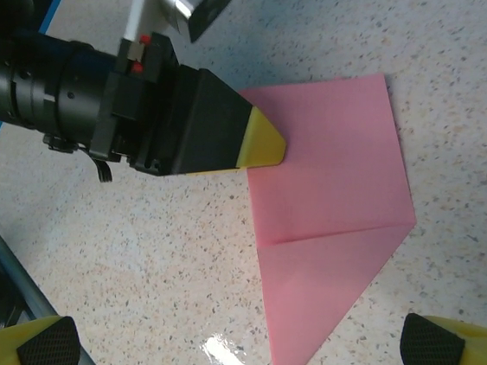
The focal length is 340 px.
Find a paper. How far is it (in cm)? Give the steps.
Pixel: (333, 208)
Endpoints: (257, 241), (415, 221)
Size in pixels = √((415 − 257)² + (241 − 221)²) = 159 px
Actual size ≈ 10.1 cm
Depth = focal length × actual size ÷ size in pixels = 340 × 10.1 ÷ 159 = 21.6 cm
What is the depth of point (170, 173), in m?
0.19
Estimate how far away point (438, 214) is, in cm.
18.4
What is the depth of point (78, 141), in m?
0.20
